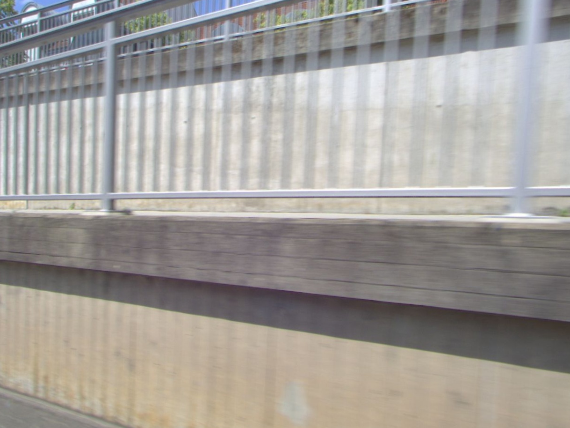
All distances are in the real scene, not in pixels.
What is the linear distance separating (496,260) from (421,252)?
0.27m

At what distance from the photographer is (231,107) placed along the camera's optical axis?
102 inches

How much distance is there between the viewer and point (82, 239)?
291 cm

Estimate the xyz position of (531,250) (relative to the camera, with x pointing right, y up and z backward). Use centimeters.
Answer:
(91, -13, -180)

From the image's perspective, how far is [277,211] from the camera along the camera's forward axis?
253 inches

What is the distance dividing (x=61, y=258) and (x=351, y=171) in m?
3.89

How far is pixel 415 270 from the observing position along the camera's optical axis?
6.47ft

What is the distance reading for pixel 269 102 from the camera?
243cm

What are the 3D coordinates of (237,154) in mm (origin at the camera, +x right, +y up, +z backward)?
(-701, 835, -6731)

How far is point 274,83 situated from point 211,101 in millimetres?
409

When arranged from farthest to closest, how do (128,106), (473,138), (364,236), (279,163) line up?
(279,163) → (473,138) → (128,106) → (364,236)

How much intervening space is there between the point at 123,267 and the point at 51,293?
35.0 inches

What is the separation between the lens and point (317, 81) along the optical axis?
2343 millimetres

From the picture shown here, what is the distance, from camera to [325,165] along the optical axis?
612 centimetres

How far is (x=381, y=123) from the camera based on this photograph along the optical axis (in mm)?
5775

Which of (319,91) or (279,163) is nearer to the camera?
(319,91)

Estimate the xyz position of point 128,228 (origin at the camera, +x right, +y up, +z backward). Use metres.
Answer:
(-0.94, -0.08, -2.70)

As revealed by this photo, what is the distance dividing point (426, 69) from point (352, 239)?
794mm

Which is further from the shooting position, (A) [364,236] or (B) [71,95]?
(B) [71,95]

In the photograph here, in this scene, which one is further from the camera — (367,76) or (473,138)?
(473,138)

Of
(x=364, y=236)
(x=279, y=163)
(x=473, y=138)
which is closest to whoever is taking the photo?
(x=364, y=236)

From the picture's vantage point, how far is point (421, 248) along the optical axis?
6.50 feet

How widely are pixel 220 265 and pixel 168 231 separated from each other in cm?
40
